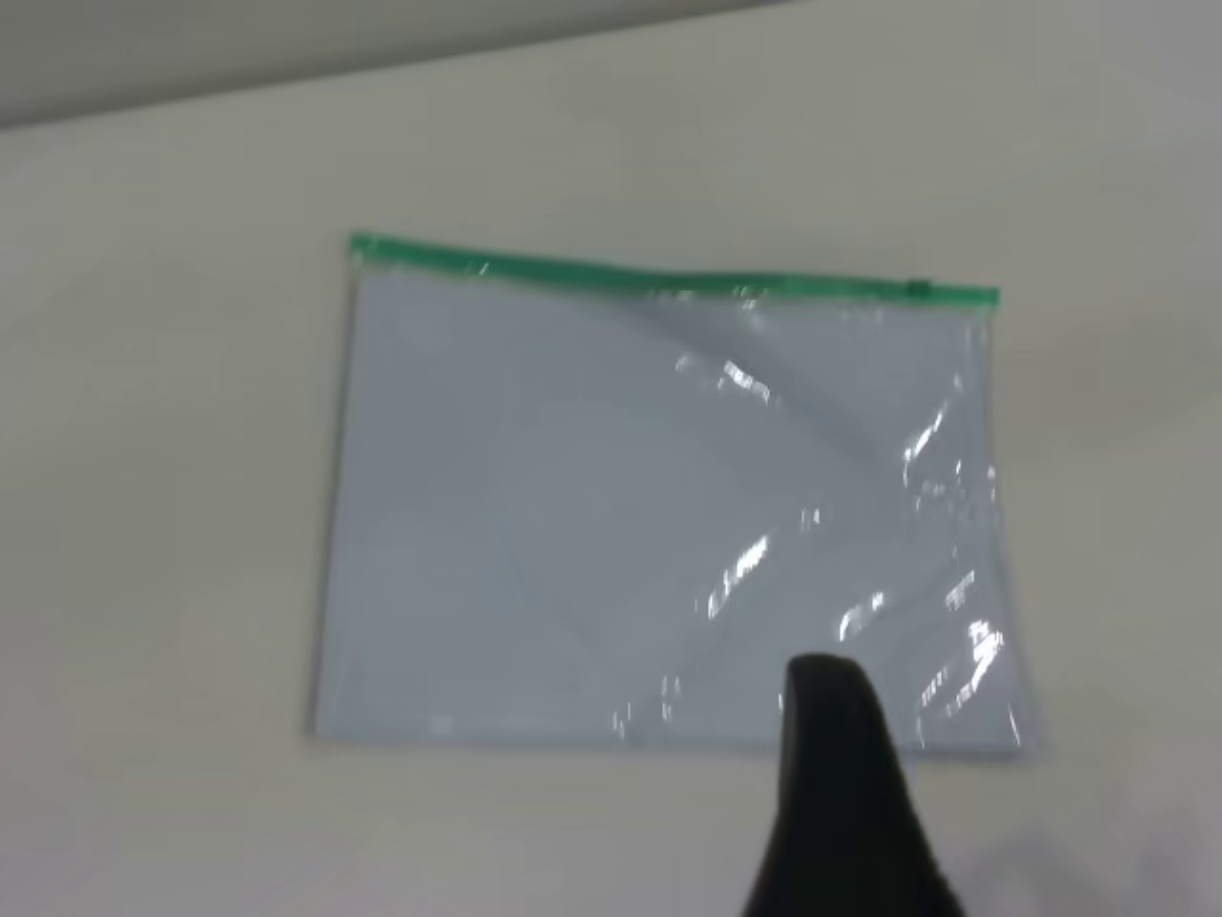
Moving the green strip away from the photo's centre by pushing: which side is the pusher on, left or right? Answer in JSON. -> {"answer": "right"}
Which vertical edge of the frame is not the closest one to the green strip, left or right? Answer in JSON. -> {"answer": "right"}
